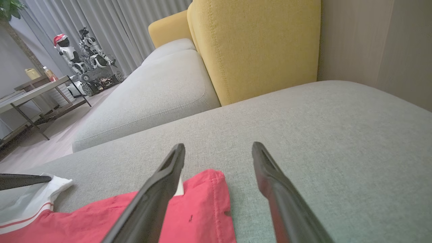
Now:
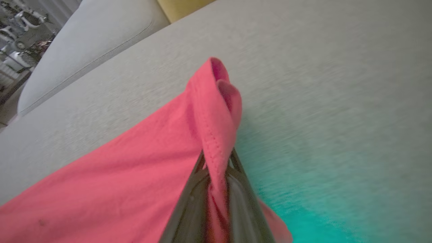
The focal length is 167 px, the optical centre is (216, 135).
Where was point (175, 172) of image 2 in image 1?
out of view
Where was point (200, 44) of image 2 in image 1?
[252, 141]
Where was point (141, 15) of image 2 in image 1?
[196, 88]
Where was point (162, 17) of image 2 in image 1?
[212, 92]
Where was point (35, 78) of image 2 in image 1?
[96, 117]
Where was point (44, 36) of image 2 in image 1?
[106, 74]
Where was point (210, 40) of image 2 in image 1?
[260, 140]
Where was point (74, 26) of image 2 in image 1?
[139, 82]
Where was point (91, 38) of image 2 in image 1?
[152, 97]
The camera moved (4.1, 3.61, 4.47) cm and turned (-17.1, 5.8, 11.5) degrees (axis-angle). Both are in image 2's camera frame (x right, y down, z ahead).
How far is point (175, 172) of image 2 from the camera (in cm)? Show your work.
Match in image 1: out of view, so can't triangulate
Depth by eye ≈ 11.3 cm
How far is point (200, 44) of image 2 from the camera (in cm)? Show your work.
Match in image 1: (252, 141)
Lens distortion: small
With the camera's turn undone = (252, 141) rotated by (17.1, -5.8, -11.5) degrees = (231, 85)
Disparity in y = 85 - 44 = 41 px
Pixels from centre = 85 - 135 = -50 px
Depth = (focal length * move down - pixels from centre * move ahead) / disparity = (167 * 3.61 - (-50) * 4.47) / 41 = (602.87 - (-223.5)) / 41 = 826.37 / 41 = 20.2 cm
